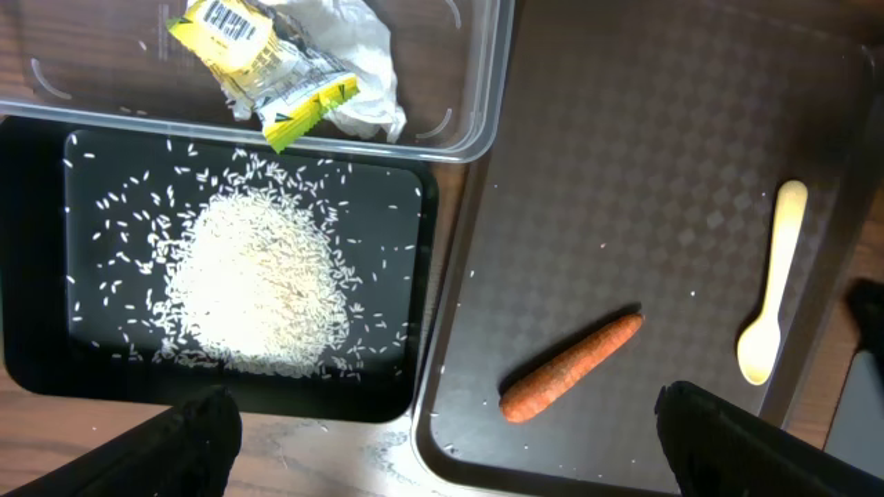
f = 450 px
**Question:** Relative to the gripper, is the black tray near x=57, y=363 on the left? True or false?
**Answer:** True

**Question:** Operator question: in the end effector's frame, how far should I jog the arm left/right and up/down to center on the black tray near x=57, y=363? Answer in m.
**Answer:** 0.279 meters to the left; 0.143 meters down

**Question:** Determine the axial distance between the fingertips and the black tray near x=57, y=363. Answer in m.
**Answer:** 0.179 meters

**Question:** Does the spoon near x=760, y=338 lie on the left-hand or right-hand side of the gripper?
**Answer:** Right

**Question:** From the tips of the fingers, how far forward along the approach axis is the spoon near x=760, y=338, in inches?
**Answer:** 8.6 inches

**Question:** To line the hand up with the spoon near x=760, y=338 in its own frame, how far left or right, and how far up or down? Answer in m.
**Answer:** 0.252 meters to the right; 0.149 meters down

